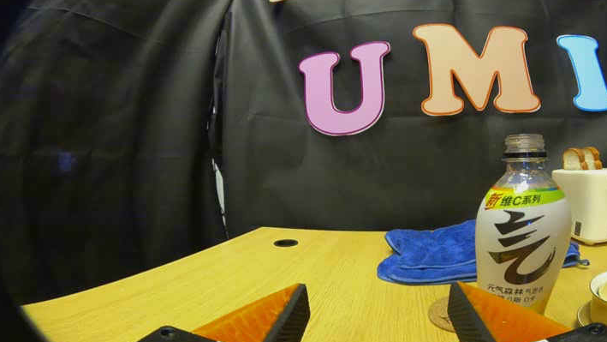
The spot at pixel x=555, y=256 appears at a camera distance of 4.1 inches.
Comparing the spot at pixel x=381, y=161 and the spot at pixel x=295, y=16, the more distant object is the spot at pixel x=295, y=16.
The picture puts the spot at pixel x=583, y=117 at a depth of 18.0 inches.
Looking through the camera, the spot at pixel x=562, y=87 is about 19.4 inches away.
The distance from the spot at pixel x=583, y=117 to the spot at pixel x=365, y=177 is 27.5 inches.
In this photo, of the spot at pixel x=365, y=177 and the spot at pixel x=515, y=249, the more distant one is the spot at pixel x=365, y=177.
